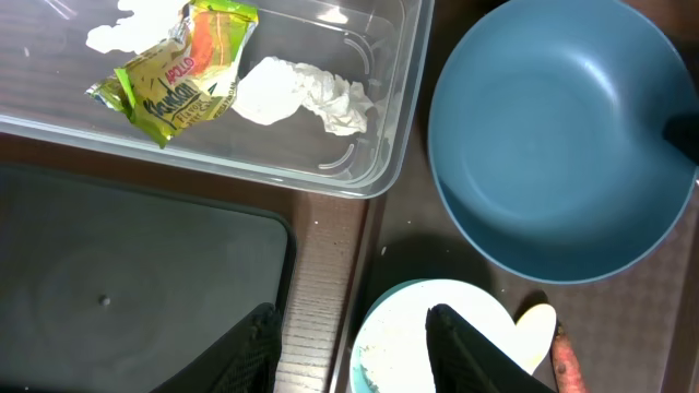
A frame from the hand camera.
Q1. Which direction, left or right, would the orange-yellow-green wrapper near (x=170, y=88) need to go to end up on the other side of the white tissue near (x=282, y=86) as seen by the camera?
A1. Right.

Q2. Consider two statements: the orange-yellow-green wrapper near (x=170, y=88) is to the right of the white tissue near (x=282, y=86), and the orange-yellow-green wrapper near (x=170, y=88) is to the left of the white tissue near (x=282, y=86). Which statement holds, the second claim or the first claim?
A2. The second claim.

